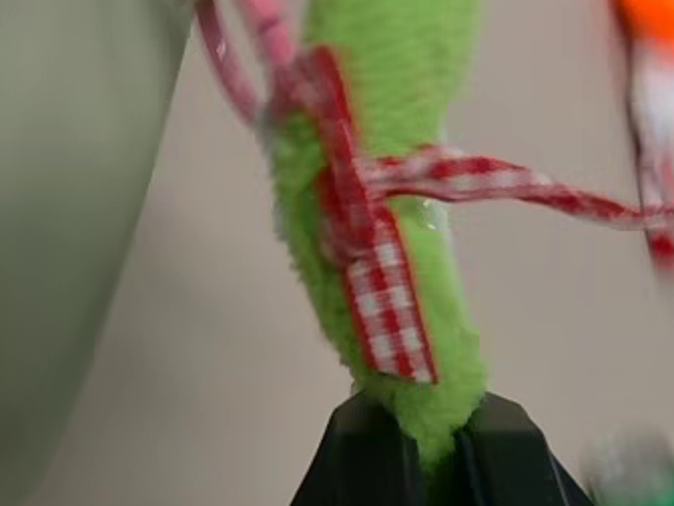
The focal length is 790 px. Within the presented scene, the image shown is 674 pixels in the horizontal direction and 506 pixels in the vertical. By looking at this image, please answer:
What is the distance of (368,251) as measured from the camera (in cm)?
7.5

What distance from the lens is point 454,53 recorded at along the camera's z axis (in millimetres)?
88

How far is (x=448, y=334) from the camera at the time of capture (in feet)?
0.249

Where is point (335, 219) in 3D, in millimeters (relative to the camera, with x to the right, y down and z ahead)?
(0, -3, 76)

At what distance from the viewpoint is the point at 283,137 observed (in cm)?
7.9

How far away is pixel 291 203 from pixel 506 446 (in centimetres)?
3.1

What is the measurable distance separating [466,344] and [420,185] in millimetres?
16

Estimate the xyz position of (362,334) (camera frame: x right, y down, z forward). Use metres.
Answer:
(0.002, 0.008, 0.076)

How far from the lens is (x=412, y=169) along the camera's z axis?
0.078 m

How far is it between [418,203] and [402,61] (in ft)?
0.050

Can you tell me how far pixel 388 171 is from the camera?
0.077 metres

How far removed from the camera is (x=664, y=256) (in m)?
0.568

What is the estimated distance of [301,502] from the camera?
0.069m

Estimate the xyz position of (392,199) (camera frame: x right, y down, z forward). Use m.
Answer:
(0.005, -0.005, 0.077)

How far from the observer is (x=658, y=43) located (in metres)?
0.529

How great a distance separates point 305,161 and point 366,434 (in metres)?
0.027

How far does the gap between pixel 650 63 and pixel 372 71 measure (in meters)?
0.520
